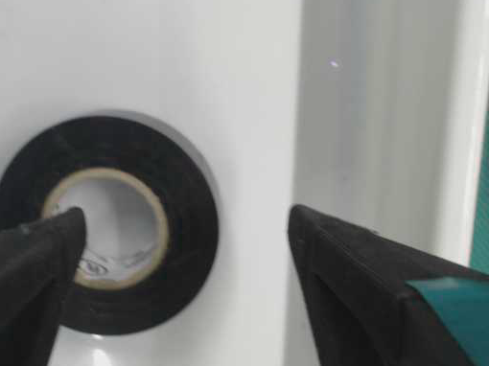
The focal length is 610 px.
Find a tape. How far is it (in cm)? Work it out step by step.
Location: (126, 291)
Edges: (46, 130), (178, 311)
Apparent span = √((178 - 46)² + (311 - 130)²) = 224 px
Real span ≈ 6.4 cm
Depth = focal length × real span / apparent span = 610 × 6.4 / 224 = 17.4 cm
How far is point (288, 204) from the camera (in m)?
0.185
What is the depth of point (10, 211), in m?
0.182
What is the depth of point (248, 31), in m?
0.175
